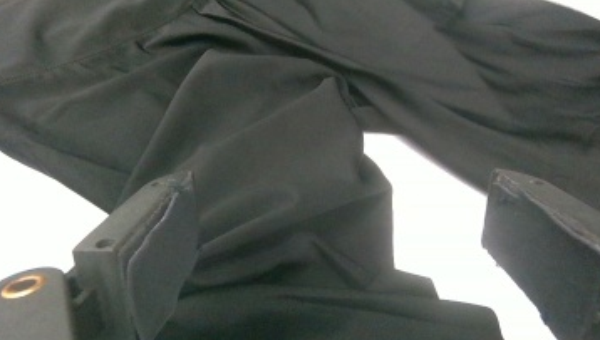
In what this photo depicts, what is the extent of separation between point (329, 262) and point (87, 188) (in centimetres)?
12.4

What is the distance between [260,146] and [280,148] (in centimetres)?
1.1

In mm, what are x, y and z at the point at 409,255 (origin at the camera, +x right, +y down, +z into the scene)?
(52, 40, 171)

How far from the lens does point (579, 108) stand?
22.8 cm

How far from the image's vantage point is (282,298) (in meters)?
0.14

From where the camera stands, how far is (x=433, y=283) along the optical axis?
5.82 inches

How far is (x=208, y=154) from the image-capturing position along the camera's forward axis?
0.614 ft

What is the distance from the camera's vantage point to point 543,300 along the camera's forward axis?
0.08 m

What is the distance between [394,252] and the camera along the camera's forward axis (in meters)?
0.17

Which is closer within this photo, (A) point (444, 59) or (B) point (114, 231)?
(B) point (114, 231)

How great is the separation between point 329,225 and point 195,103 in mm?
103

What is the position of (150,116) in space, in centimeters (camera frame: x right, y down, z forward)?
(-8.6, -3.1, 20.9)

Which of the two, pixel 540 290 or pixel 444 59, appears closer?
pixel 540 290

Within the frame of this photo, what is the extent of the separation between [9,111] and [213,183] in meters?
0.13

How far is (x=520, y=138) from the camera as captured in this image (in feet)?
0.70

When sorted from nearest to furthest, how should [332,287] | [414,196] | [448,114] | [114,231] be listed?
[114,231] < [332,287] < [414,196] < [448,114]

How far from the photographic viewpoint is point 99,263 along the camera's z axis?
6.3 cm

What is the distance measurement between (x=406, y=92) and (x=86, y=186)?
0.610ft

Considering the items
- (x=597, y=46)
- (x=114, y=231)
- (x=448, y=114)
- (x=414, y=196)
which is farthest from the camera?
(x=597, y=46)

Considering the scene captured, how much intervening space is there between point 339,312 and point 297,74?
0.15m

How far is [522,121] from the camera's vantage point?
0.721ft

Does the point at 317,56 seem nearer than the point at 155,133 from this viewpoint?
No

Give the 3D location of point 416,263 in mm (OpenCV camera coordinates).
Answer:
(54, 44, 169)
